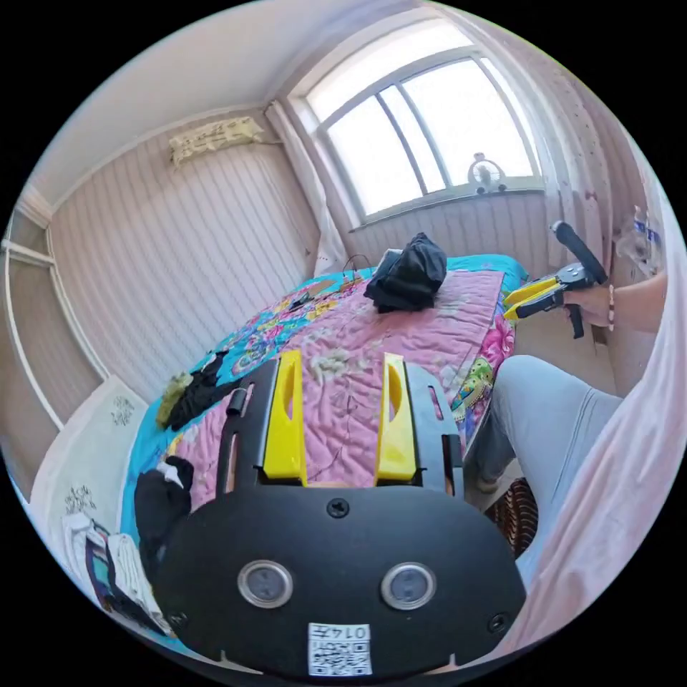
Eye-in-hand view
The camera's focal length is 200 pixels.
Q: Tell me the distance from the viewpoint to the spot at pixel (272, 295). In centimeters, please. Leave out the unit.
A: 291.6
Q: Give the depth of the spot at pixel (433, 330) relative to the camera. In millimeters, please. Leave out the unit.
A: 886
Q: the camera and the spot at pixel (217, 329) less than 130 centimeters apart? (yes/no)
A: no
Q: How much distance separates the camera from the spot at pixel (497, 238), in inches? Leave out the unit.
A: 63.5
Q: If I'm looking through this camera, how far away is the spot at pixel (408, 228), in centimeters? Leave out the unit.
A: 231.0
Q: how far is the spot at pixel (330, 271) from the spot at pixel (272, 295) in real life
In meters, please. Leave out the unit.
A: 0.983
